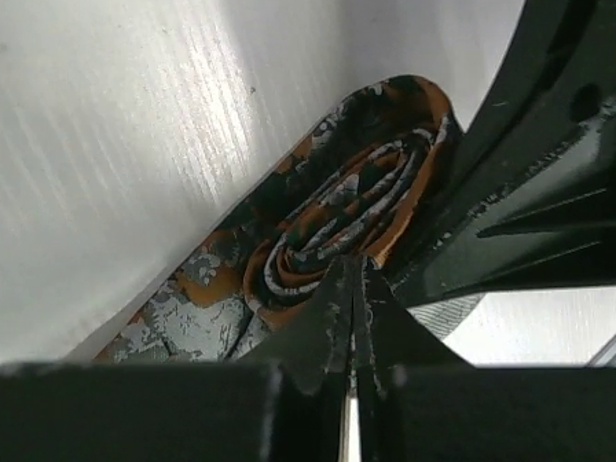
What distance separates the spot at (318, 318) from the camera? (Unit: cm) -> about 10.1 centimetres
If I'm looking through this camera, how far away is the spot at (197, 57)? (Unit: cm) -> about 16.3 centimetres
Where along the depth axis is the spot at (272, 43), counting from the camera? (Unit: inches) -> about 6.9 inches
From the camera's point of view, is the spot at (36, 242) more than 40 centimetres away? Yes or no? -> no
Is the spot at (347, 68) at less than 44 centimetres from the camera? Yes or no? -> yes
